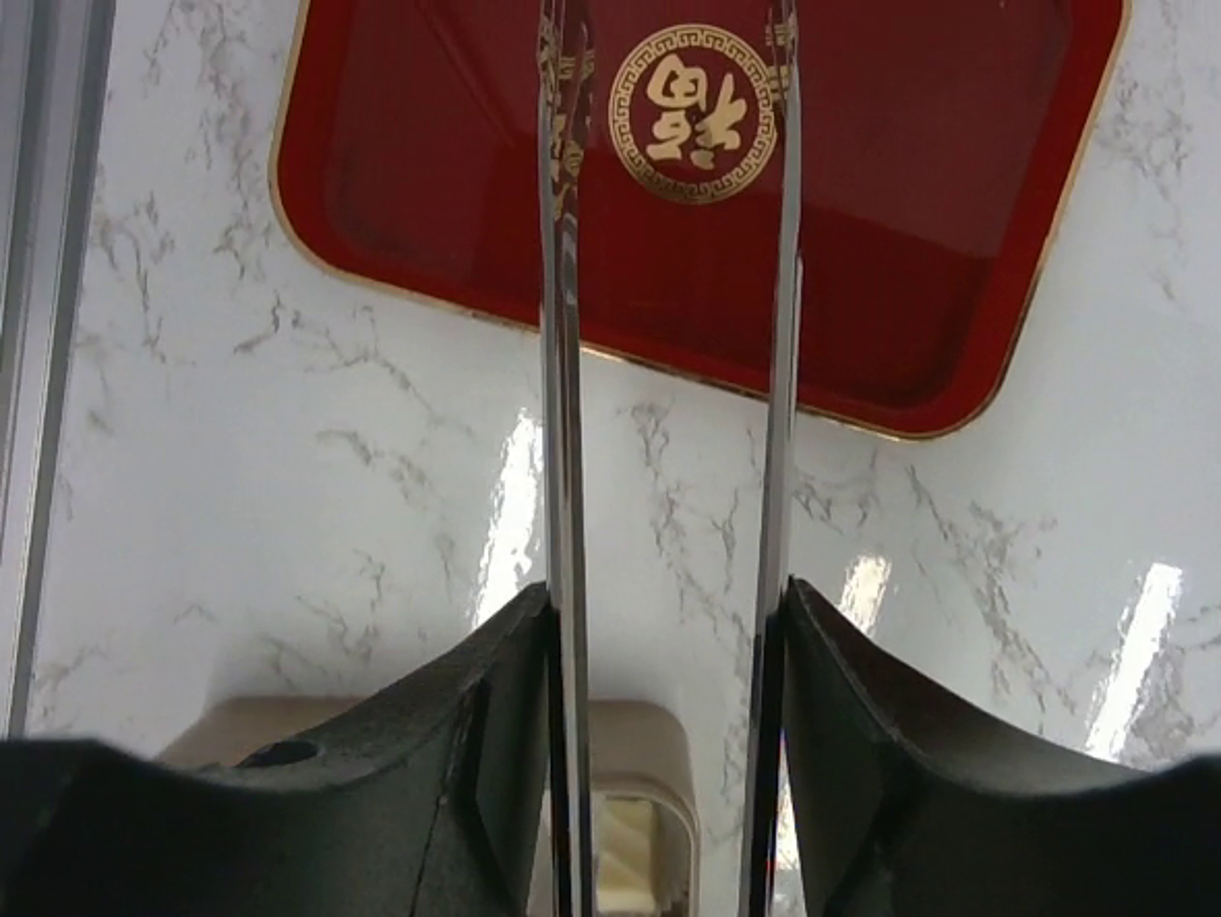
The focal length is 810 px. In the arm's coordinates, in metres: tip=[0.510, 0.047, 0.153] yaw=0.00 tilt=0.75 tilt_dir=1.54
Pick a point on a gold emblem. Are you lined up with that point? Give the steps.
Gold emblem: at (692, 125)
Going straight down, the gripper lands at: (658, 503)
Error right in the image ≈ 0.012 m
Error up in the image ≈ 0.126 m
Image right, in the arm's axes = (cos(yaw), sin(yaw)) = (cos(0.00), sin(0.00)) = (1.000, 0.000)
Image up, in the arm's axes = (-sin(yaw), cos(yaw)) = (0.000, 1.000)
Move = error right · image right + error up · image up = 0.012 · (1.000, 0.000) + 0.126 · (0.000, 1.000) = (0.012, 0.126) m
Target = tip + move = (0.510, 0.047) + (0.012, 0.126) = (0.522, 0.173) m
Distance to move = √(0.012² + 0.126²) = 0.127 m
Lined up (within 0.02 m)? 0.127 ≥ 0.02, so no
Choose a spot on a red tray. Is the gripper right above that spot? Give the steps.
Red tray: at (948, 108)
Going straight down, the gripper lands at: (658, 503)
Error right in the image ≈ 0.096 m
Error up in the image ≈ 0.131 m
Image right, in the arm's axes = (cos(yaw), sin(yaw)) = (cos(0.00), sin(0.00)) = (1.000, 0.000)
Image up, in the arm's axes = (-sin(yaw), cos(yaw)) = (0.000, 1.000)
Move = error right · image right + error up · image up = 0.096 · (1.000, 0.000) + 0.131 · (0.000, 1.000) = (0.096, 0.131) m
Target = tip + move = (0.510, 0.047) + (0.096, 0.131) = (0.606, 0.178) m
Distance to move = √(0.096² + 0.131²) = 0.162 m
Lined up (within 0.02 m)? 0.162 ≥ 0.02, so no
